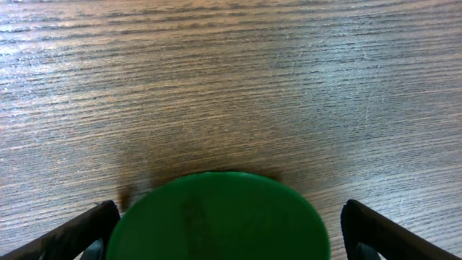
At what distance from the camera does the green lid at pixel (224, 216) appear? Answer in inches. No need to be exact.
4
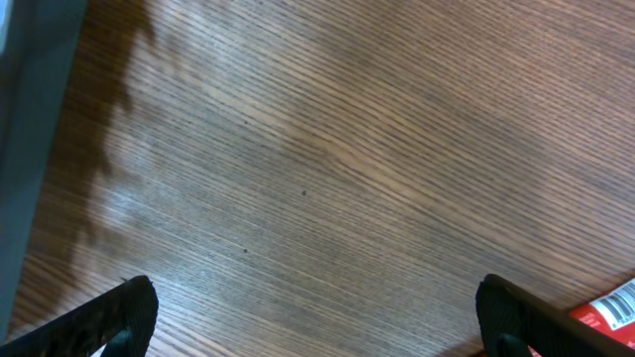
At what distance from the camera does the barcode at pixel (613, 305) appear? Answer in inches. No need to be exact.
6
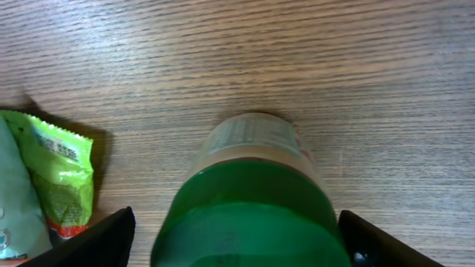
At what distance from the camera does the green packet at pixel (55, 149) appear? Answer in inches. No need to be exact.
6
